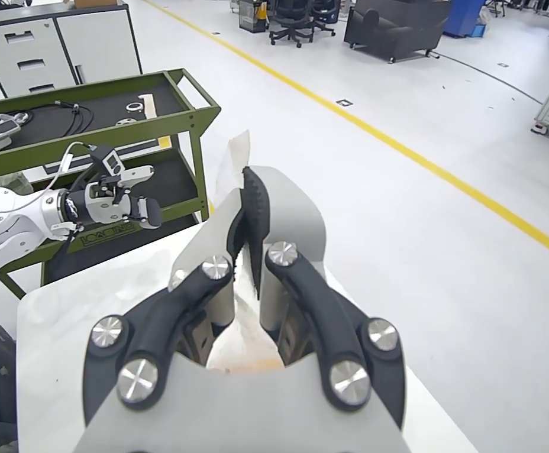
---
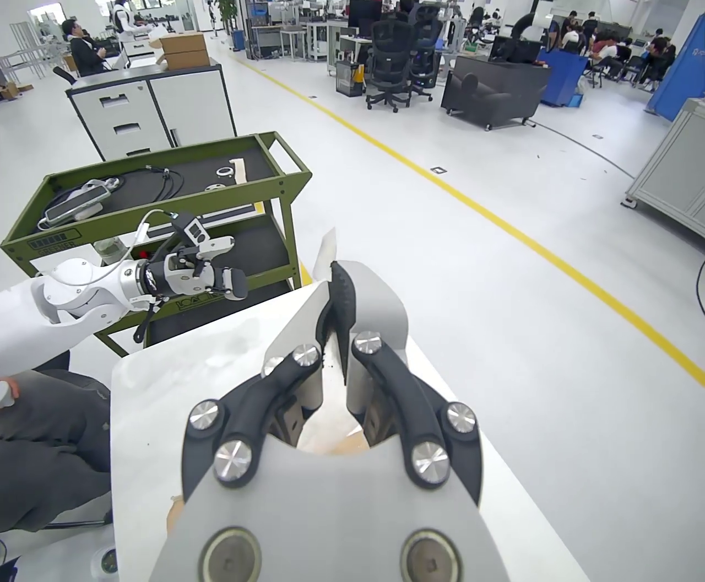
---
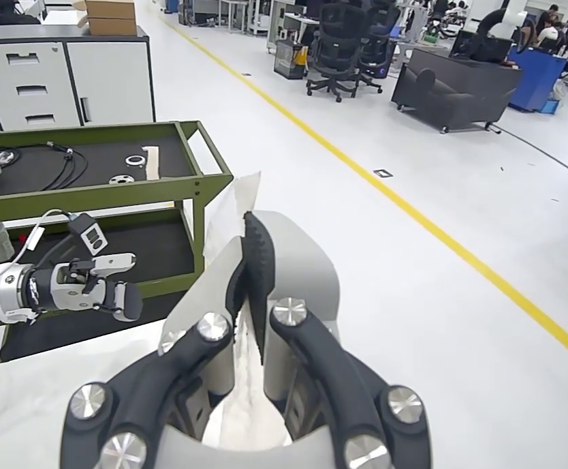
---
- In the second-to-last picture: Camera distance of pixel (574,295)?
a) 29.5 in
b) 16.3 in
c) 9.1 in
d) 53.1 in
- d
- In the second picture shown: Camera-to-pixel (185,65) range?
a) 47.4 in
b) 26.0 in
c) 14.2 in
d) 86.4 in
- a
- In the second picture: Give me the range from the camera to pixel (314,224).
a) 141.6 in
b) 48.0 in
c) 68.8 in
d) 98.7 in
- c
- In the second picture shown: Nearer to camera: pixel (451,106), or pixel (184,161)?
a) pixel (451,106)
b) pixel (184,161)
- b
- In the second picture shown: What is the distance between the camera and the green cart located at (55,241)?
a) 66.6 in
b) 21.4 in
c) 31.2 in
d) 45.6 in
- b
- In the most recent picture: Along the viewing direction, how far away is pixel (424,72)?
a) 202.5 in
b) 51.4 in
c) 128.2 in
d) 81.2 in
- c
